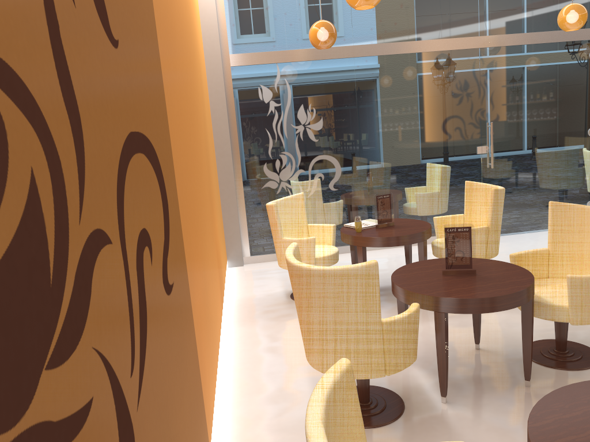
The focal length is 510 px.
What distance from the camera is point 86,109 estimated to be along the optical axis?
1.08m

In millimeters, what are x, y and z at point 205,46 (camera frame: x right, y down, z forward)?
(-1061, -2078, 6091)

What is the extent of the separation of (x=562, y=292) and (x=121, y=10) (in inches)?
126

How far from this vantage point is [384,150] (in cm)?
663

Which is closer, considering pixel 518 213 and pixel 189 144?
pixel 189 144

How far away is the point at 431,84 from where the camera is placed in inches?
258

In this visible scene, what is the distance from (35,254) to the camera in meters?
0.75

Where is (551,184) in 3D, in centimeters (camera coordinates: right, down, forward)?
(350, -50, 696)

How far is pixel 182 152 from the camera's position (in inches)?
109

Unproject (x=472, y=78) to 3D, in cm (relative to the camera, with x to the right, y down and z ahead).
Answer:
(229, -184, 660)

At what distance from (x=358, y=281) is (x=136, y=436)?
1.53 meters

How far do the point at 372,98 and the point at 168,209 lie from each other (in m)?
4.91

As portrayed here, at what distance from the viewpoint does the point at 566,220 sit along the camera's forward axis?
3673mm

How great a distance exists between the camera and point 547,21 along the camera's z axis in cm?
657

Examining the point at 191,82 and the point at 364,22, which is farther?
the point at 364,22

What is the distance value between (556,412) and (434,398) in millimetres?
1468

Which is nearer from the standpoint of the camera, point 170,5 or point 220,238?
point 170,5

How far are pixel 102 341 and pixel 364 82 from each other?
5920 mm

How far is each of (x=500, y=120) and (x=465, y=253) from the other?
4.12 meters

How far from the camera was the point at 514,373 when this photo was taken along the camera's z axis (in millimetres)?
3344

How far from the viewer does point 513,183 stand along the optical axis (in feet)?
22.6

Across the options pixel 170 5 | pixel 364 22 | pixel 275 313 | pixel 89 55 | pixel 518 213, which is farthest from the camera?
pixel 518 213

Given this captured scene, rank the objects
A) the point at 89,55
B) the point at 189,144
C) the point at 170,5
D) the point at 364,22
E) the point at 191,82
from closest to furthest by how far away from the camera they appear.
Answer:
the point at 89,55 < the point at 170,5 < the point at 189,144 < the point at 191,82 < the point at 364,22
